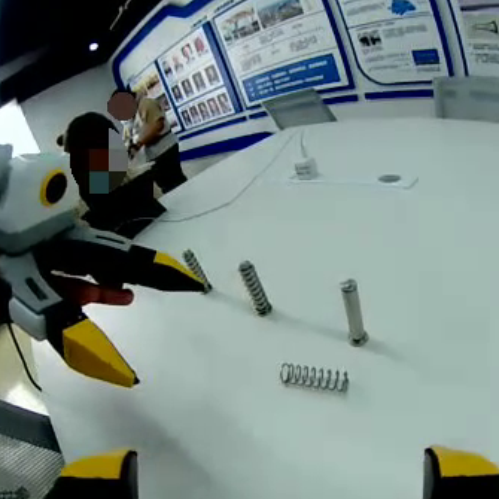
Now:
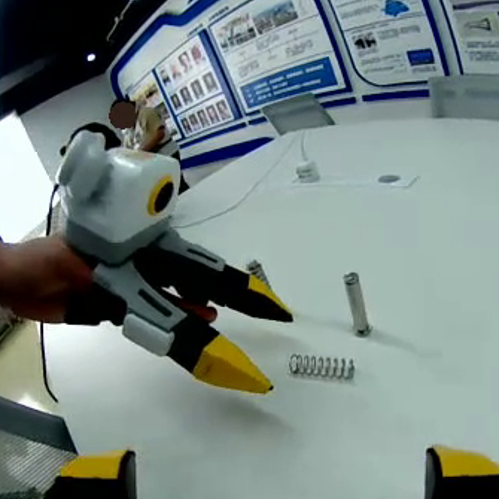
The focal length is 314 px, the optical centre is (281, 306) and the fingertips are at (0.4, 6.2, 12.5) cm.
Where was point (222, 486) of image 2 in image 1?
[220, 488]
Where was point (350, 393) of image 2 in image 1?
[344, 402]
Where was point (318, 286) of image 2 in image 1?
[314, 291]
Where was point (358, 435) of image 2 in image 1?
[351, 448]
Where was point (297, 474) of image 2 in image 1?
[293, 480]
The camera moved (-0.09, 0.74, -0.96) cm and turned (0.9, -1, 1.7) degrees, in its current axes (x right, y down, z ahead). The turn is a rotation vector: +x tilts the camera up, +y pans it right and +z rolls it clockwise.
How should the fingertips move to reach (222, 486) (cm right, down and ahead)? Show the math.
Match in image 1: (220, 488)
Lens distortion: too large to triangulate
Depth by eye: about 19.3 cm
Right of the camera: about -4.2 cm
Down from the camera: about 12.7 cm
From the fingertips = (right, down, depth) - fingertips = (-4.2, 12.7, 19.3) - (0.4, 6.2, 12.5) = (-4.6, 6.5, 6.8) cm
Between the fingers? no
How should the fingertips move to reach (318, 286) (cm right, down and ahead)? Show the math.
Match in image 1: (314, 291)
Lens distortion: small
Without the rotation = (314, 291) rotated by (-0.9, 1, -1.7) degrees = (319, 295)
Parallax in y = 295 - 286 = 9 px, too small to triangulate
Depth by eye: about 33.0 cm
Right of the camera = (x - centre x) * depth / focal length = (318 - 281) * 33.0 / 314 = 3.9 cm
Down from the camera = (y - centre y) * depth / focal length = (286 - 306) * 33.0 / 314 = -2.1 cm
From the fingertips = (right, down, depth) - fingertips = (3.9, -2.1, 33.0) - (0.4, 6.2, 12.5) = (3.5, -8.3, 20.5) cm
Between the fingers? no
